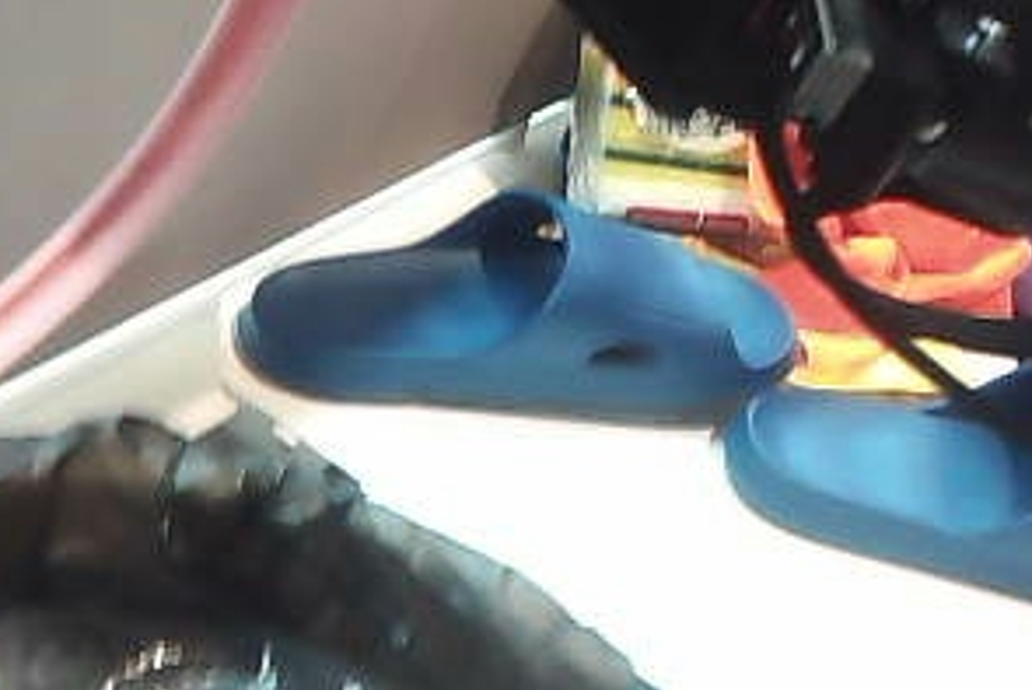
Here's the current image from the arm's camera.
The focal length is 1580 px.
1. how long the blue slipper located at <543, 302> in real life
roughly 26.9cm
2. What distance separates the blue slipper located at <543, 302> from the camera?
roughly 75.5cm
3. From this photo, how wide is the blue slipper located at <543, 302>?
roughly 10.8cm
